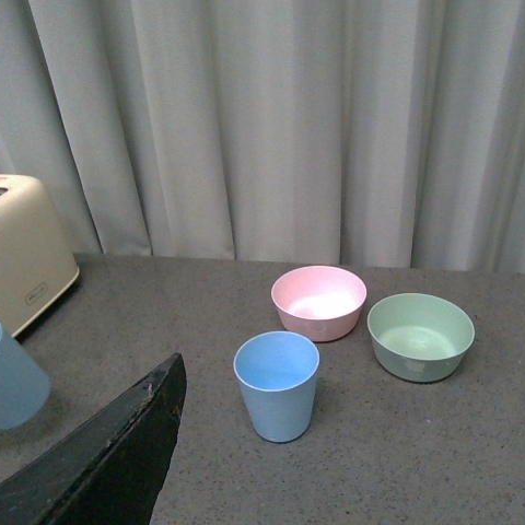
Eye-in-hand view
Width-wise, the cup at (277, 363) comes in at 6.5 centimeters.
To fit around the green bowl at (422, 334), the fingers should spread 11.4 centimeters.
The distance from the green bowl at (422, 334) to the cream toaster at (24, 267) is 50.1 centimeters.
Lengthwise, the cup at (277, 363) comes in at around 10.0 centimeters.
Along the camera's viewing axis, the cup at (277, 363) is 43.0 centimeters out.
